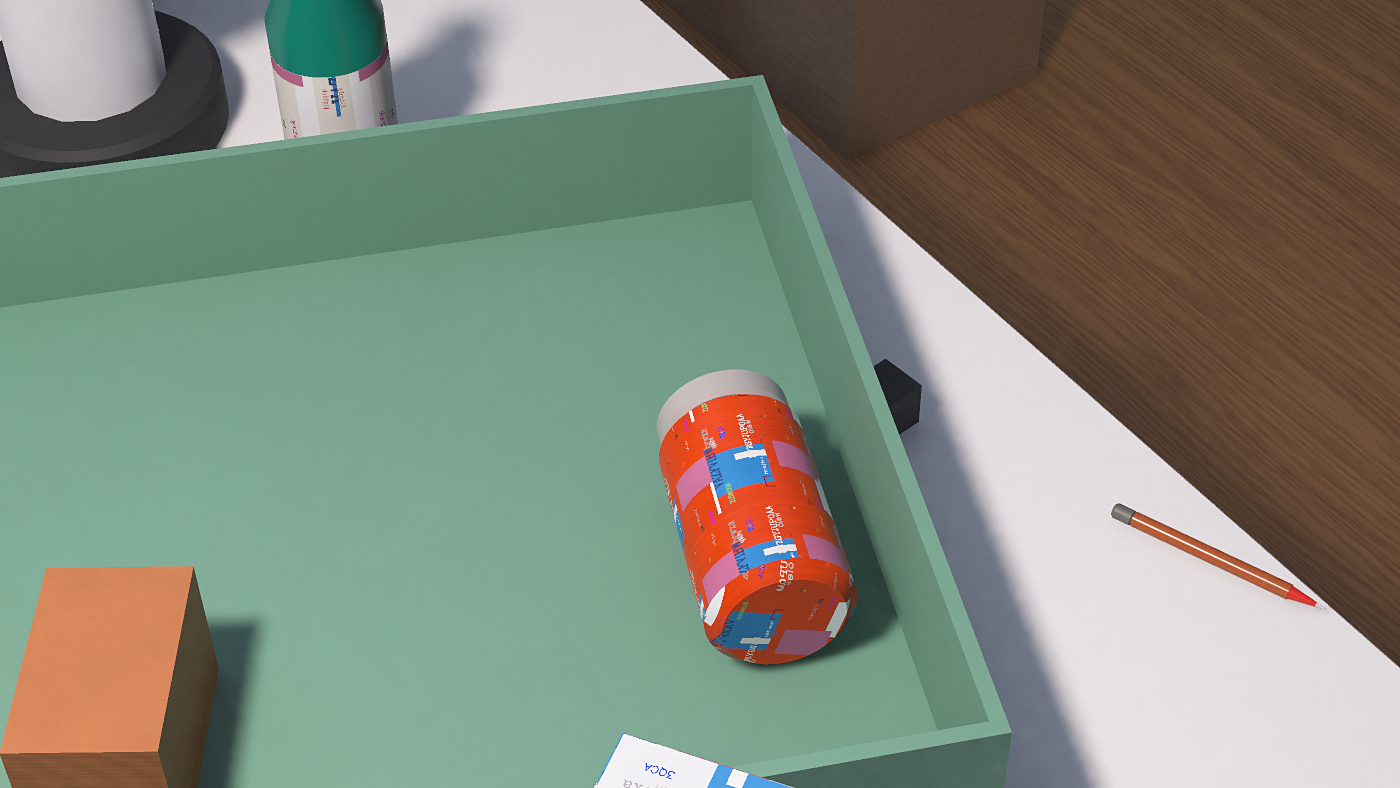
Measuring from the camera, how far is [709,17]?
7.477ft

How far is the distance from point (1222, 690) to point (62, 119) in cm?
62.8

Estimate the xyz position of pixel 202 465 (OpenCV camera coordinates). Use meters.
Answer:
(-0.222, 0.032, 1.033)

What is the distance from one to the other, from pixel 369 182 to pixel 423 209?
32 millimetres

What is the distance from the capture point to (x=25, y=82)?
114.9cm

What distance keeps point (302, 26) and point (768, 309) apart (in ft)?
0.833

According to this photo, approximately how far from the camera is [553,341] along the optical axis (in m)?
1.088

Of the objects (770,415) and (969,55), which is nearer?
(770,415)

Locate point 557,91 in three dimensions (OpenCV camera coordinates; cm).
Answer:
(-7.6, -16.1, 122.9)

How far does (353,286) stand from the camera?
111.6 centimetres

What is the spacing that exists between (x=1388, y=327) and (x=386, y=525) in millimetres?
1243

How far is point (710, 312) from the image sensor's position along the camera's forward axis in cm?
110.1

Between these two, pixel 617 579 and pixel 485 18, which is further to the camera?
pixel 485 18

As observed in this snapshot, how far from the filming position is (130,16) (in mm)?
1135

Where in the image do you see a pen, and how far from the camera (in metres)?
(1211,555), 0.986 metres

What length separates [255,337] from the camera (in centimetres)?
109.1

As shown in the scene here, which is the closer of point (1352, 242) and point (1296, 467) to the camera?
point (1296, 467)

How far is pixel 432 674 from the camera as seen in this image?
948 mm
